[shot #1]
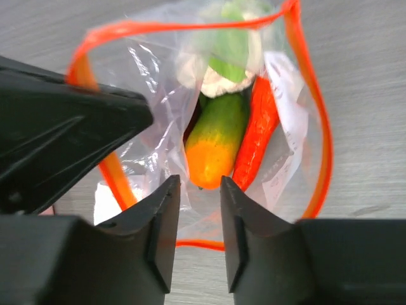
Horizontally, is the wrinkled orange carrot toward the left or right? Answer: Right.
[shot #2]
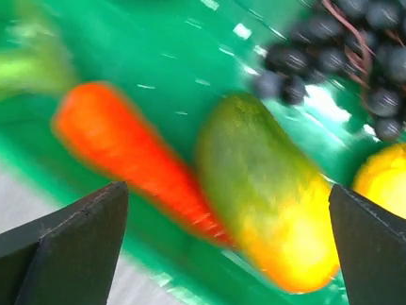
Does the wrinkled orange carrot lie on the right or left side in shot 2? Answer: Left.
